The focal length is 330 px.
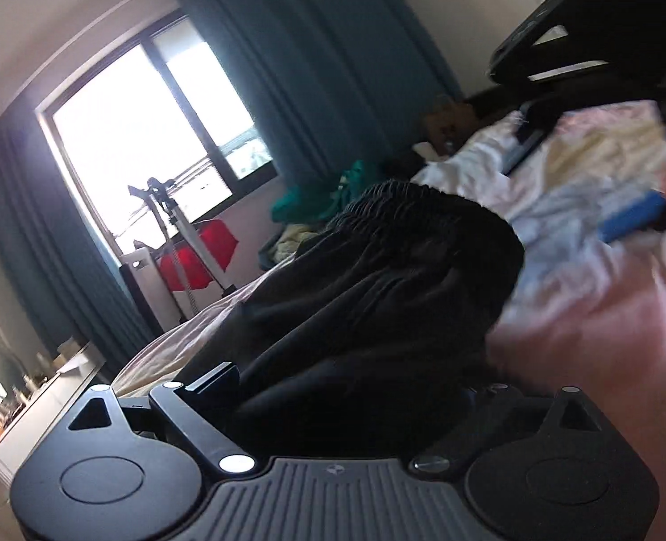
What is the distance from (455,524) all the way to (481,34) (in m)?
2.05

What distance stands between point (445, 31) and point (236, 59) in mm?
1273

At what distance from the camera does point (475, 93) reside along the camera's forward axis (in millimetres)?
1763

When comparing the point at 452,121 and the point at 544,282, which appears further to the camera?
the point at 452,121

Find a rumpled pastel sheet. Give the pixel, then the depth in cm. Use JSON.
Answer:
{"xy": [578, 298], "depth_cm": 20.3}

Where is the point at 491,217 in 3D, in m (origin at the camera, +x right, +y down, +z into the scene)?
(0.083, -0.028, 0.161)

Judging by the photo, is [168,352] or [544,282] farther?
[168,352]

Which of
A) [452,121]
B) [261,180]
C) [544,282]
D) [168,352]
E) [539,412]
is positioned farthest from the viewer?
[261,180]

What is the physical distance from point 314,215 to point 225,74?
1017mm

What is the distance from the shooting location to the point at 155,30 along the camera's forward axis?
1.65m

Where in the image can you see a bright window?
[155, 124]

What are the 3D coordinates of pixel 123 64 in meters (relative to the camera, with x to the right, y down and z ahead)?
(-1.483, -1.487, 1.692)

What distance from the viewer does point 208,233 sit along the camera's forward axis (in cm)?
150.1

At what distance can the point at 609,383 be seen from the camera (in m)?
0.13

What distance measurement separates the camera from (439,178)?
0.68 m

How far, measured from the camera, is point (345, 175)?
5.007 ft

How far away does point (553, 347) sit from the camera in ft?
0.61

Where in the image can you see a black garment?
(378, 289)

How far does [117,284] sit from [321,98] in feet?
5.35

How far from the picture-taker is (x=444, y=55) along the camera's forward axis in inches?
69.38
